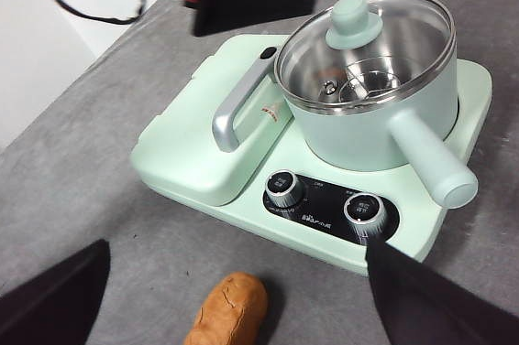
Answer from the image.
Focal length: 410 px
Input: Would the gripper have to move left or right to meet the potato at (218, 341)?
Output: Left
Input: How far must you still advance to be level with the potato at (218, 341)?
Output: 16.7 centimetres
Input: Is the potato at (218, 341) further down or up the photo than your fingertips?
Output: Down
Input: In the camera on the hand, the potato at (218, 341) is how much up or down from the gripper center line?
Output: Down 20.7 centimetres
